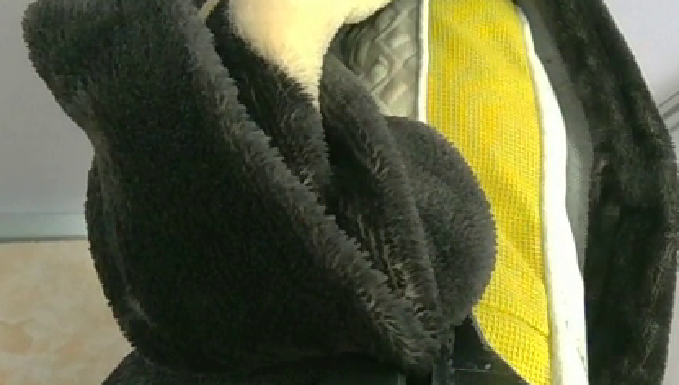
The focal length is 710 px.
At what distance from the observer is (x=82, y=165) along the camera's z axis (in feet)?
1.968

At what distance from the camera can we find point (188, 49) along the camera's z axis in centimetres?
11.3

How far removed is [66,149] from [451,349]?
52.1 centimetres

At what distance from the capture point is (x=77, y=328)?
600 millimetres

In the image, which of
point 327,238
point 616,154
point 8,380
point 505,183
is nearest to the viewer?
point 327,238

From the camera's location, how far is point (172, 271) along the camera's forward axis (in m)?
0.115

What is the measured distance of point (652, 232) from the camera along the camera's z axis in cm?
24.1

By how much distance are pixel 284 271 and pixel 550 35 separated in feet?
0.560

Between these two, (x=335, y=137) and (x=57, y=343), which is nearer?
(x=335, y=137)

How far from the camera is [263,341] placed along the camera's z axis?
111mm

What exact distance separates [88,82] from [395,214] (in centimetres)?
5.2

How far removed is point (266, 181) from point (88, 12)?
0.128 feet

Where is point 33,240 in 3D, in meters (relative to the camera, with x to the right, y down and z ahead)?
(-0.253, 0.041, 0.622)

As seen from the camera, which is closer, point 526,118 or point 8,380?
point 526,118

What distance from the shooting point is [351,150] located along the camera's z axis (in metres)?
0.120

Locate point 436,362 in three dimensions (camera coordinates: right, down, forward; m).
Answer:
(0.014, 0.025, 0.101)

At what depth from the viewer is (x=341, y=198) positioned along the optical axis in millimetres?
117
